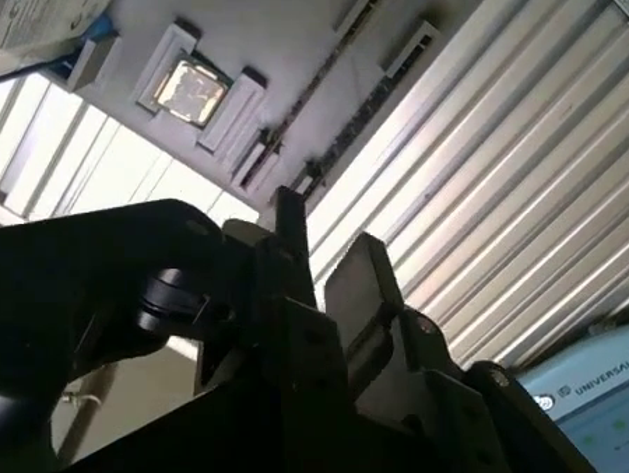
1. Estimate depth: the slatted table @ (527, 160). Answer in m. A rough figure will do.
0.37
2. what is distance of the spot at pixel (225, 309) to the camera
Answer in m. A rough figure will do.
0.11
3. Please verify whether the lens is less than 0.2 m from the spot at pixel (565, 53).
nope
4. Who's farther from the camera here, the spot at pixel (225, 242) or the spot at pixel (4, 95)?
spot at pixel (4, 95)
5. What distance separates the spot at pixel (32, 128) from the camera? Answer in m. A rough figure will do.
0.36
